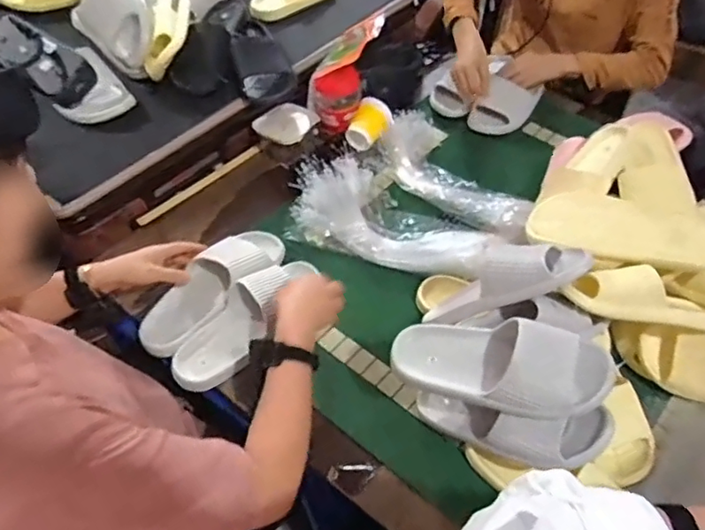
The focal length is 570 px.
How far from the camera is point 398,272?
3.139ft

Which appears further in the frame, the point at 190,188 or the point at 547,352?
the point at 190,188

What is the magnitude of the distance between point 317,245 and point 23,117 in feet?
1.739

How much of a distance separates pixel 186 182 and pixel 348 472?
621 millimetres

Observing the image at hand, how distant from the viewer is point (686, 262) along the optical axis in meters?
0.731

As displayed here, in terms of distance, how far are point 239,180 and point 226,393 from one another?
0.460 metres

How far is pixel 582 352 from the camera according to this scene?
66.0cm

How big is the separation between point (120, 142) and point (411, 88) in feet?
1.935

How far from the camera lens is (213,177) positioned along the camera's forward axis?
1.124 m

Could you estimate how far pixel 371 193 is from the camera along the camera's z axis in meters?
1.043

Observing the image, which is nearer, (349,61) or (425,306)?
(425,306)

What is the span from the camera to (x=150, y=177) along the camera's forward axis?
3.454ft

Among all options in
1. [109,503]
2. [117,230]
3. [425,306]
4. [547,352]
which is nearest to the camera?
[109,503]

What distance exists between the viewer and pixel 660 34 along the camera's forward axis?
1.123m

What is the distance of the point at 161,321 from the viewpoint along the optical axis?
0.922 m

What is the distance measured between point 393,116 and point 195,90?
14.47 inches

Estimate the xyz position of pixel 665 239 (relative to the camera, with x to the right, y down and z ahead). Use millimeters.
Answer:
(440, -36, 768)

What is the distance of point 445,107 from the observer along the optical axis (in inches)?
46.05

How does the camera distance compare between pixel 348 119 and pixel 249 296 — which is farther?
pixel 348 119

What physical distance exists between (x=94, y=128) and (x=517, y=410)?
0.854 meters

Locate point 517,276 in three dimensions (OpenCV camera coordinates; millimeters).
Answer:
(213, 15, 722)

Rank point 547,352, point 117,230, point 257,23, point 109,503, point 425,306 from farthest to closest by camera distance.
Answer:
1. point 257,23
2. point 117,230
3. point 425,306
4. point 547,352
5. point 109,503

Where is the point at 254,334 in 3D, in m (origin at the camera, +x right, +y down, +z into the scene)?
(-0.146, 0.108, 0.882)
